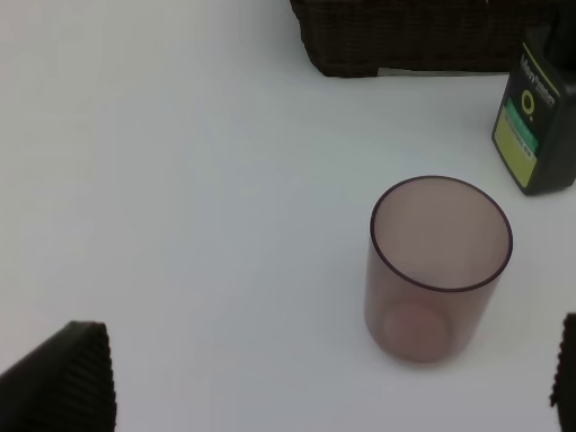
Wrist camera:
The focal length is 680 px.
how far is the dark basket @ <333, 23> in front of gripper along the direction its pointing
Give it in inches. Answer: 14.9 in.
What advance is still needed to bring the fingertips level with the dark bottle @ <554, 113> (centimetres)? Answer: 28.1 cm.
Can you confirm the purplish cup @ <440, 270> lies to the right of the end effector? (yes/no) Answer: Yes.
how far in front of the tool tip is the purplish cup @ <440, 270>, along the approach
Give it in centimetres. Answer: 24.0 cm.
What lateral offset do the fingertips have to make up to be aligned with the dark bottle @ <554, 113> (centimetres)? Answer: Right by 13.8 cm.
